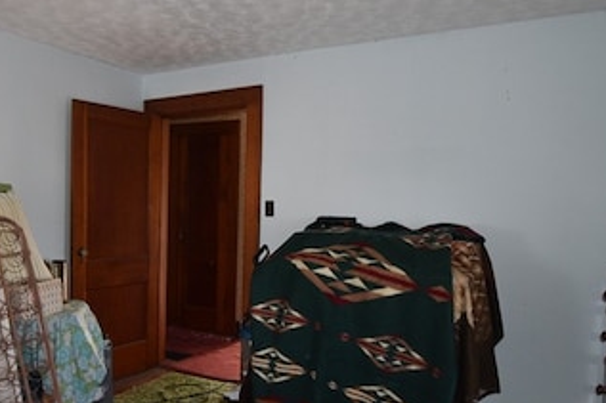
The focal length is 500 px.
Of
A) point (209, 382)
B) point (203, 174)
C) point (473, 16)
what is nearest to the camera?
point (473, 16)

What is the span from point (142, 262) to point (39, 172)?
1037 millimetres

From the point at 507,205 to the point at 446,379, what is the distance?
119 cm

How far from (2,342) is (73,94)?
1.90 metres

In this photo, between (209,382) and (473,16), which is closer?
(473,16)

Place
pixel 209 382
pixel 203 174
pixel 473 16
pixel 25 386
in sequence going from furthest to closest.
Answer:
1. pixel 203 174
2. pixel 209 382
3. pixel 473 16
4. pixel 25 386

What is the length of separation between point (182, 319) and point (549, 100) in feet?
12.5

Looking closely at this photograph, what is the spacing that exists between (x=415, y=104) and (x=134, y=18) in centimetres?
171

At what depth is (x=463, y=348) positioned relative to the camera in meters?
2.31

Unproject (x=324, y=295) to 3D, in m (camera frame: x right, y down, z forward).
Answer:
(0.08, 0.45, 2.44)

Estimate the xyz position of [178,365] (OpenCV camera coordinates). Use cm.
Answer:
(-101, 132, 387)

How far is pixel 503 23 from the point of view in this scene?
303cm

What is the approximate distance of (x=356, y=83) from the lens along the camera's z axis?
334 centimetres

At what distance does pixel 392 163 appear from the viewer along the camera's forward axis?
3.24 metres

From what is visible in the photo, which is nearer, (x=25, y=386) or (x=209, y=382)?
(x=25, y=386)

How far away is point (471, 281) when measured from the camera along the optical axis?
2447 millimetres

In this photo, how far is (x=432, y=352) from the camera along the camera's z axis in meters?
2.26

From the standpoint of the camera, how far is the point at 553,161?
2929mm

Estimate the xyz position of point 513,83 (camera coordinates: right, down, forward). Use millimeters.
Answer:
(1108, -637, 3005)

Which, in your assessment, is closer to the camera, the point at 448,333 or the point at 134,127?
the point at 448,333

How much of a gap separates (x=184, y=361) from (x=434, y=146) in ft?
8.33

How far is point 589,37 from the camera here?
9.45 ft

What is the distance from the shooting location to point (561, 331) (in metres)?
2.90
